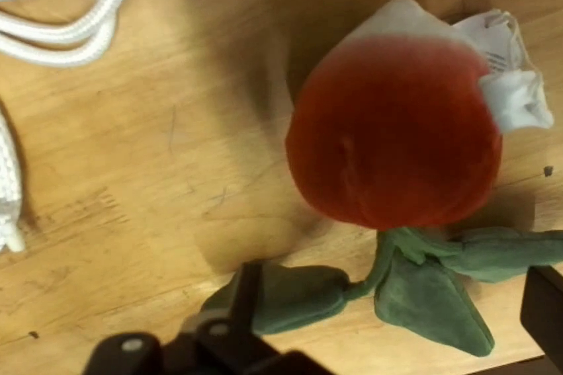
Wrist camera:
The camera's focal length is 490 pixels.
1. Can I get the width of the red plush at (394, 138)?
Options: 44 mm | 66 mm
66 mm
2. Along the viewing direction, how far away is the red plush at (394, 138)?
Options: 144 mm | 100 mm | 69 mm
144 mm
